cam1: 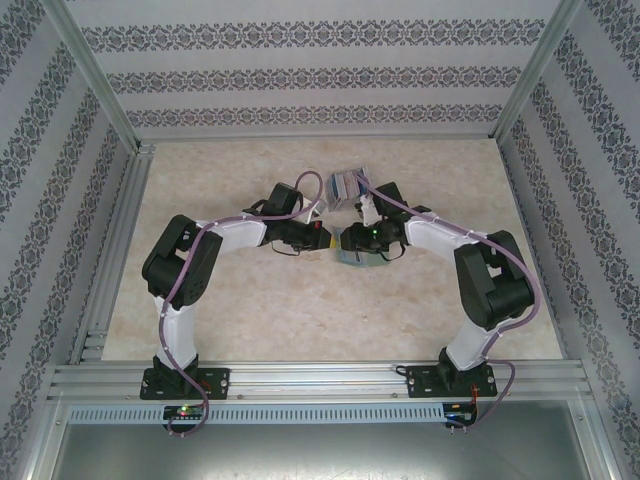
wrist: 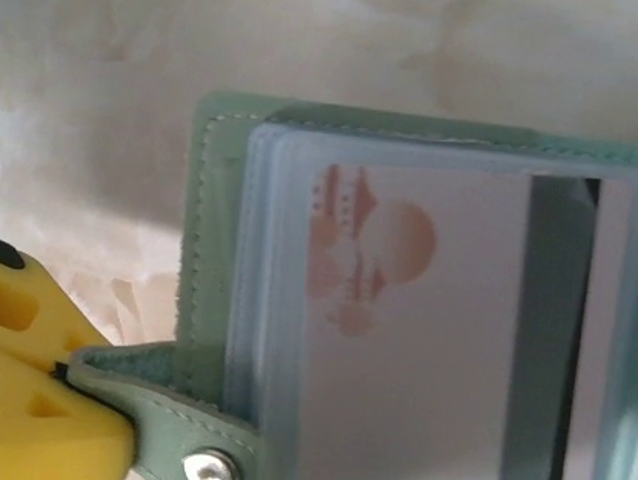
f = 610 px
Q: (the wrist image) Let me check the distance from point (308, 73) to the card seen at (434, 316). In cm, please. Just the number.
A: 7.4
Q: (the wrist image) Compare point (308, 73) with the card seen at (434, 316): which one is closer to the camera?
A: card seen at (434, 316)
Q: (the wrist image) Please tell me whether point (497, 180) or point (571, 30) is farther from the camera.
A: point (571, 30)
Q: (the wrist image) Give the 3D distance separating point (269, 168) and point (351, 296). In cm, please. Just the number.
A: 2.3
